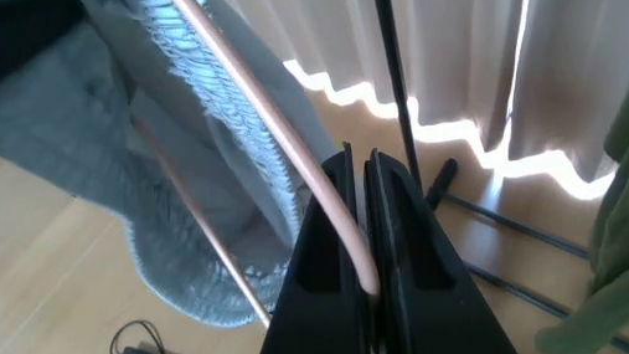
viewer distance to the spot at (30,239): 62.2 inches
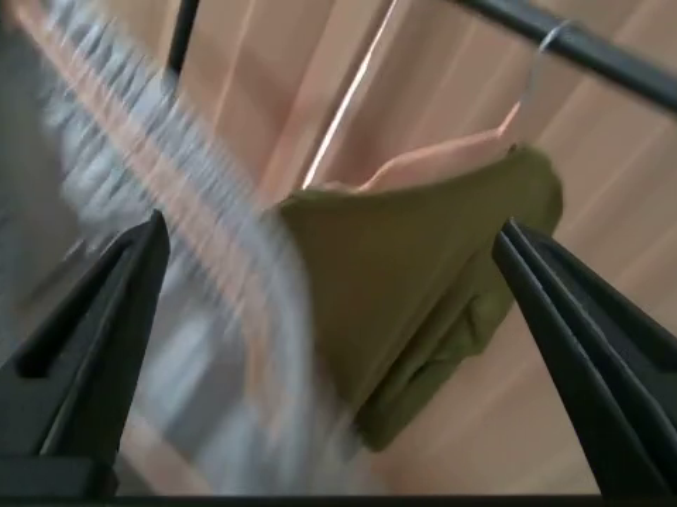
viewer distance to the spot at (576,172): 22.5 inches
